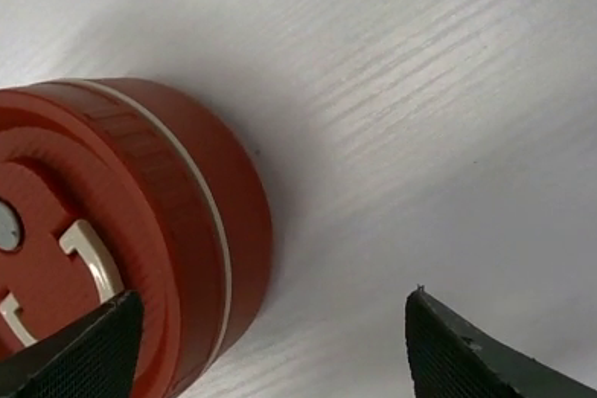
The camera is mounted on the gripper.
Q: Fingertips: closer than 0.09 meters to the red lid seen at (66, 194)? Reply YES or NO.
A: YES
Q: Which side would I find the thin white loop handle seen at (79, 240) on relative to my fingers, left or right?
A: Left, that's it.
